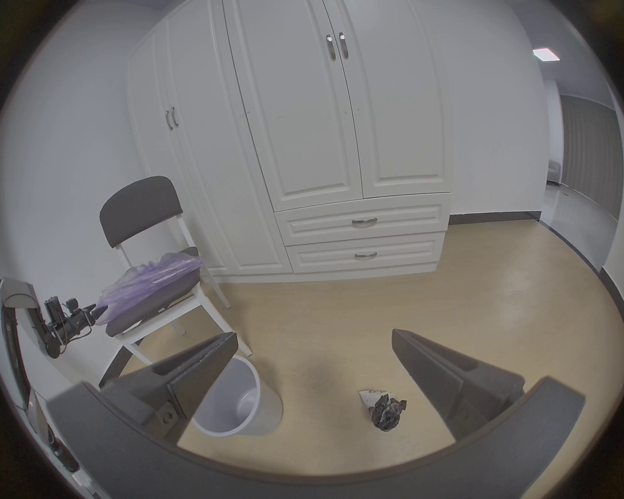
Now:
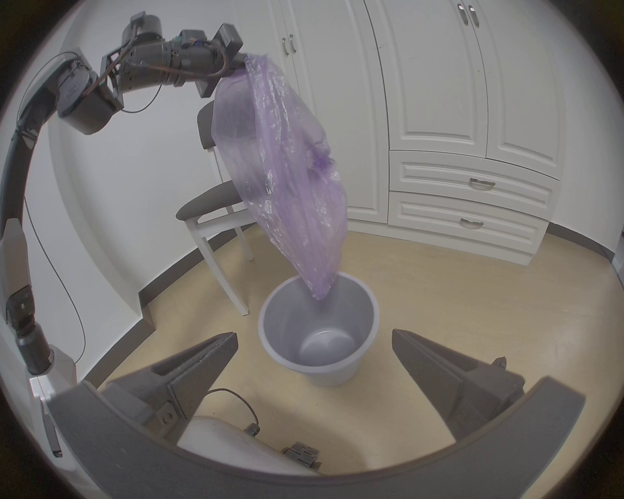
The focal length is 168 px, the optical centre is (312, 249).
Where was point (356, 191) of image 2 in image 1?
[258, 251]
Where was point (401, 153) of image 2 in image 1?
[284, 213]
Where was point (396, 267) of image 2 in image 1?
[306, 313]
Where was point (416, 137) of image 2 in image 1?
[294, 196]
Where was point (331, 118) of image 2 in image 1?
[218, 190]
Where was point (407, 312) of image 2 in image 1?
[316, 357]
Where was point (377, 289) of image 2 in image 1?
[290, 340]
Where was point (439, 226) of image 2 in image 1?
[338, 265]
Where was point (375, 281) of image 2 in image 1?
[288, 332]
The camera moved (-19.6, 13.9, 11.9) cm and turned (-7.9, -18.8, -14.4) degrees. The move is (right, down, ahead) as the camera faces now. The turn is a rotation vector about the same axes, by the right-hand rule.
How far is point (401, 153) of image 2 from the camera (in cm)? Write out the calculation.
Same point in image 1: (284, 213)
Lens distortion: too large to triangulate
Depth ≈ 59.2 cm
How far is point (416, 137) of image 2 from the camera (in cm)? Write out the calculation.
Same point in image 1: (294, 196)
Lens distortion: too large to triangulate
Depth ≈ 52.3 cm
